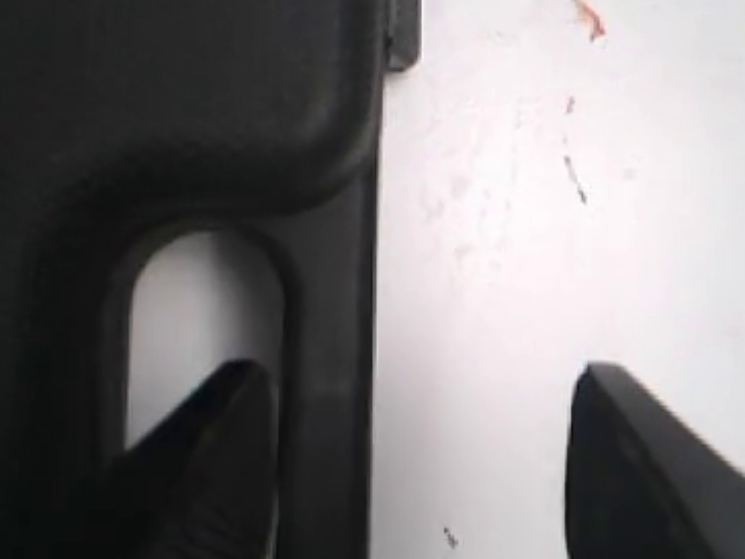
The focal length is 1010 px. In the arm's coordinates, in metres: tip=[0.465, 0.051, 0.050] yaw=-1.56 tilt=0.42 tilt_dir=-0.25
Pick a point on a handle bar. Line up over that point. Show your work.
Handle bar: pixel (326, 435)
Spot straight below the gripper: (392, 443)
Gap right in the image ≈ -0.010 m
Gap up in the image ≈ 0.002 m
Image right, in the arm's axes = (cos(yaw), sin(yaw)) = (cos(-1.56), sin(-1.56)) = (0.011, -1.000)
Image up, in the arm's axes = (-sin(yaw), cos(yaw)) = (1.000, 0.011)
Move = gap right × image right + gap up × image up = -0.010 × (0.011, -1.000) + 0.002 × (1.000, 0.011) = (0.002, 0.010) m
New position = tip + move = (0.465, 0.051) + (0.002, 0.010) = (0.467, 0.061) m
Distance to move = √(0.002² + 0.010²) = 0.010 m
Already lined up (within 0.02 m)? 0.010 < 0.02, so yes
